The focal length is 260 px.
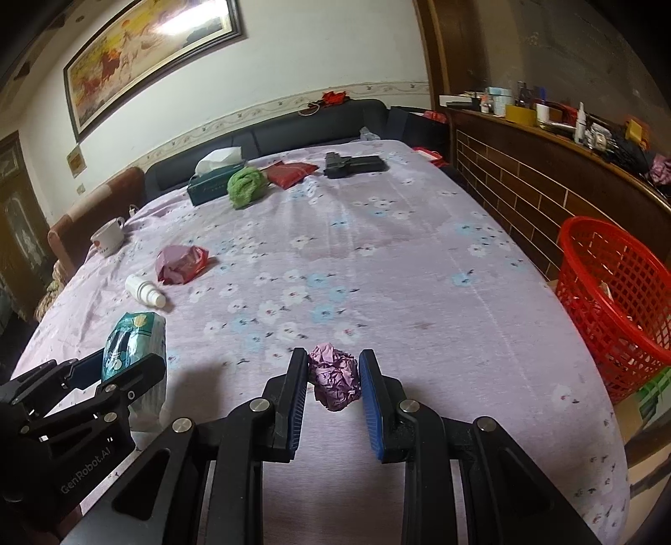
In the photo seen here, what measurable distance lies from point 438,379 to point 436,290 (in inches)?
3.08

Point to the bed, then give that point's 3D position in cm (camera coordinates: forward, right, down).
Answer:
(378, 252), at (24.8, 4.6, -3.7)

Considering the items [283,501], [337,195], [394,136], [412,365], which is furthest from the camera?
[394,136]

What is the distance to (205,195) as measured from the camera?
49.5 centimetres

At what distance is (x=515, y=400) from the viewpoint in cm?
11.5

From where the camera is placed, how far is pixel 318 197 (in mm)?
370

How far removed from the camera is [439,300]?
7.37 inches

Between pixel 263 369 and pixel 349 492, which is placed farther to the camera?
pixel 263 369

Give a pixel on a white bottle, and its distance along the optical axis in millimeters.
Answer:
(145, 289), 238 millimeters

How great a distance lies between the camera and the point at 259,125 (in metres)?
1.34

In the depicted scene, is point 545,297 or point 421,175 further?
point 421,175

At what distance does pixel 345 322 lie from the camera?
19.1 centimetres

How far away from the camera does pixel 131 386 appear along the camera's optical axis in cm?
8.3

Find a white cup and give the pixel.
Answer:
(108,237)

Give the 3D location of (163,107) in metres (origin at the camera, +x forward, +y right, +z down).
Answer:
(1.264, -1.271, -1.385)

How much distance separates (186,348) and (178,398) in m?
0.05

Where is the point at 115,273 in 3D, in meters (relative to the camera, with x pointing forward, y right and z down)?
(0.350, -0.394, -0.030)

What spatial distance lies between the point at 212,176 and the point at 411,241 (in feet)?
1.49

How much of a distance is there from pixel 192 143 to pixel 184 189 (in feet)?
4.41

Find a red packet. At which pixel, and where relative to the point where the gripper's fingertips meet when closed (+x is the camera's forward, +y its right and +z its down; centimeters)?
[292, 172], offset (33.5, -7.7, -26.6)

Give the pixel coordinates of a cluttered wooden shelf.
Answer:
[545,126]

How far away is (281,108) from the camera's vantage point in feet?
4.55

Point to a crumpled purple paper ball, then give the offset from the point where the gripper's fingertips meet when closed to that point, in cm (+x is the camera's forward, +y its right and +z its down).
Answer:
(336, 380), offset (-2.8, 0.1, 0.1)
